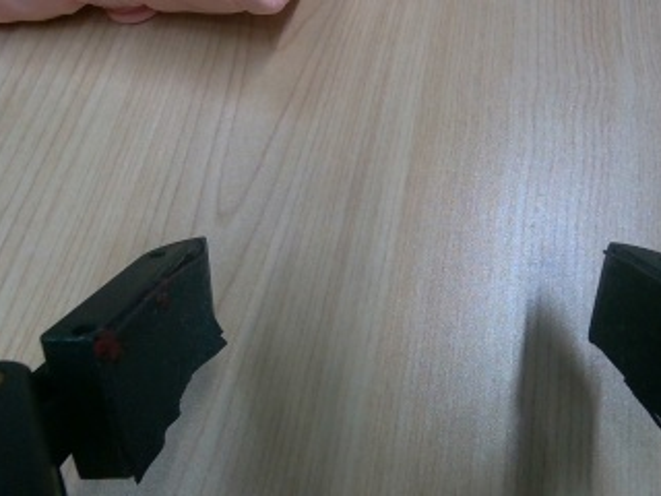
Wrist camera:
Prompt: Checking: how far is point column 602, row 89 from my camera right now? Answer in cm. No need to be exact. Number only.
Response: 13

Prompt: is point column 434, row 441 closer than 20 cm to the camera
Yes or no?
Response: yes

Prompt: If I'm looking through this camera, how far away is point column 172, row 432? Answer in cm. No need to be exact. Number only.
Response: 11

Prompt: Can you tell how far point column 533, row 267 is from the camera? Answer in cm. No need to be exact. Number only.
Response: 11

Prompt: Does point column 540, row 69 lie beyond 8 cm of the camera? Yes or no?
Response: yes

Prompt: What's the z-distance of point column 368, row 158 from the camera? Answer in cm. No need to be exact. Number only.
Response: 13

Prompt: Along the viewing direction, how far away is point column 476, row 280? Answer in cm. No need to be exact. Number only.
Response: 11

